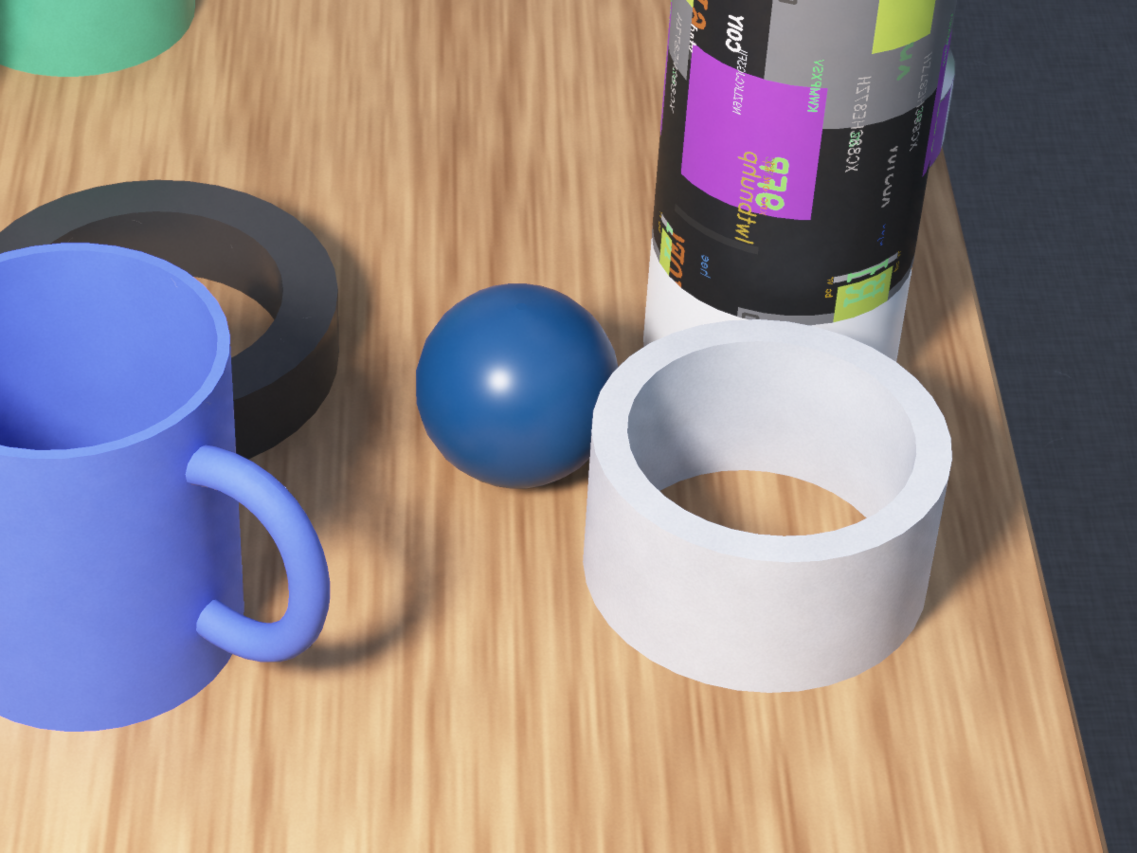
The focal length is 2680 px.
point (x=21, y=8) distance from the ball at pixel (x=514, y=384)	0.262 m
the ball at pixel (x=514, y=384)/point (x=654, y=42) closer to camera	the ball at pixel (x=514, y=384)
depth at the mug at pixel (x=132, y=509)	0.634 m
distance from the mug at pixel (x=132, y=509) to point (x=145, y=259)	0.072 m
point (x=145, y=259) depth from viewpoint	0.672 m
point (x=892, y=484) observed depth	0.730 m
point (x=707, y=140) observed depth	0.721 m
